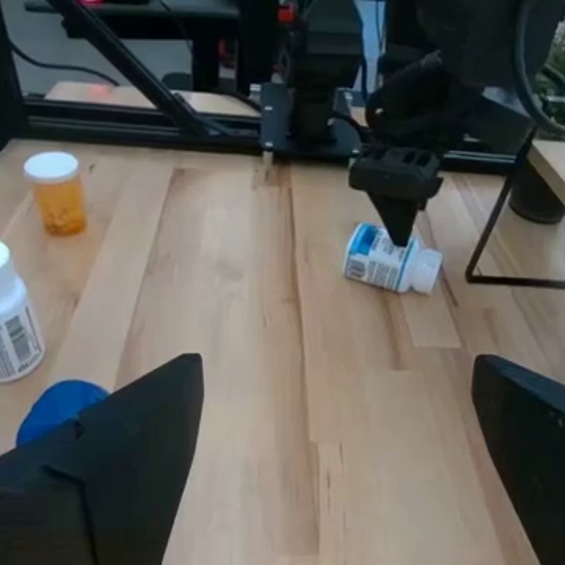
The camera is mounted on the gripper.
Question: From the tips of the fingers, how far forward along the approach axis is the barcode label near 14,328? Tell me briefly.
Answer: Around 0.202 m to go.

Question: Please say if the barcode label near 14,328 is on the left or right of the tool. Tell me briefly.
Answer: Left, I think.

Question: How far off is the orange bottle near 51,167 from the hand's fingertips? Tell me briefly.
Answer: Something like 0.421 m.

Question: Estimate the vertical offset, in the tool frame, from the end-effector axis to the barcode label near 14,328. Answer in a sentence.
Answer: You'd move 0.085 m down.

